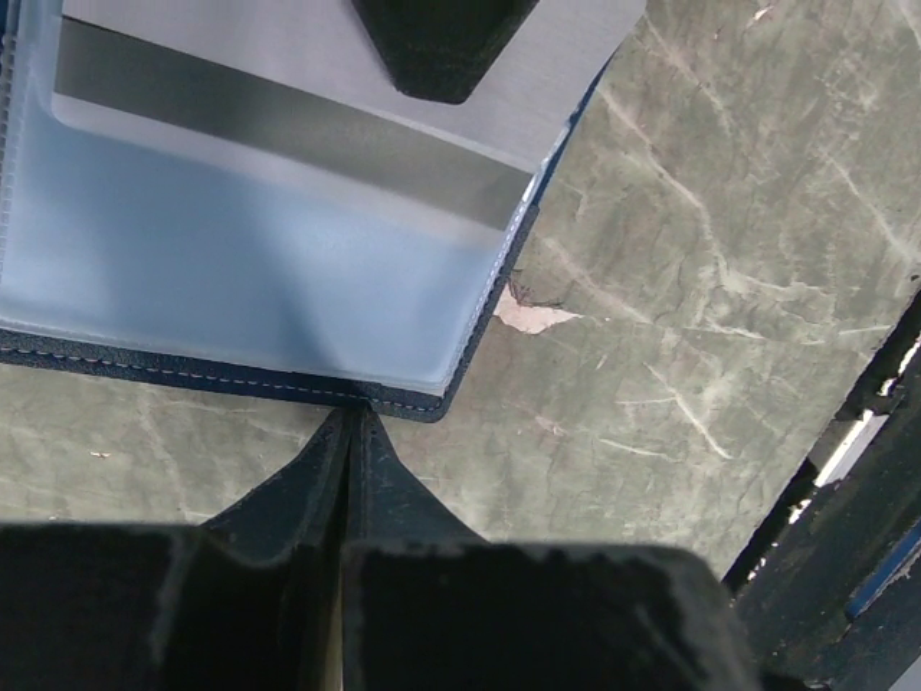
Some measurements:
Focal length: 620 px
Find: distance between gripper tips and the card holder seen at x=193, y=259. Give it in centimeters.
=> Approximately 5.6 cm.
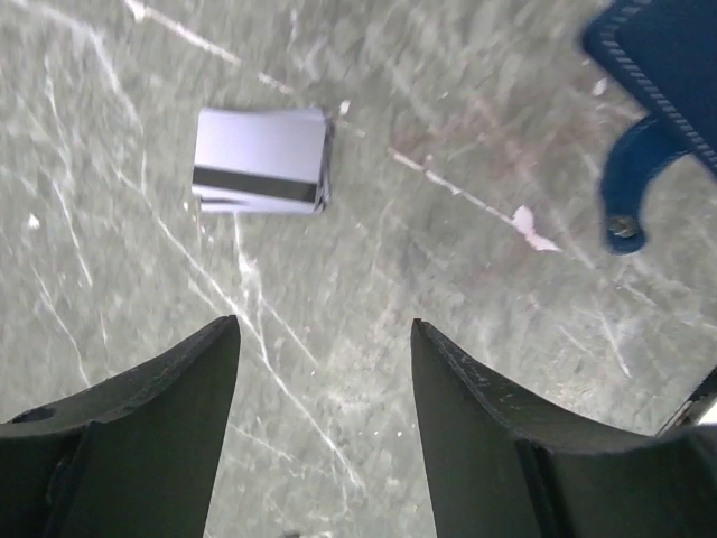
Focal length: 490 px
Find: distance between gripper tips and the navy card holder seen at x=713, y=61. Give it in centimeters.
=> Approximately 12.4 cm.
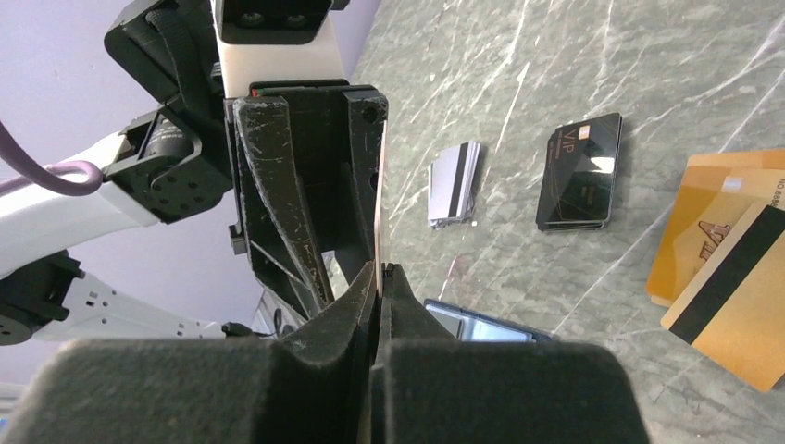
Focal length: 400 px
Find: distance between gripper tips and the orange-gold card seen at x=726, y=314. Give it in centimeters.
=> Approximately 19.6 cm.
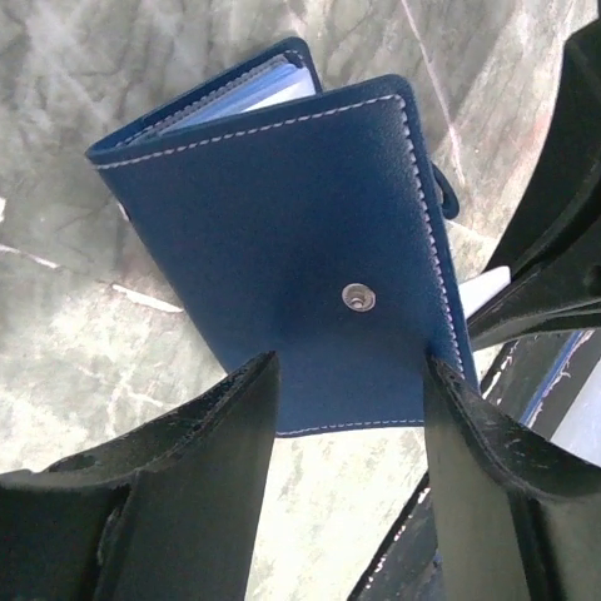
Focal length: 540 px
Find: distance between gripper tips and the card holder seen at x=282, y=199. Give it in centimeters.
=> Approximately 5.1 cm.
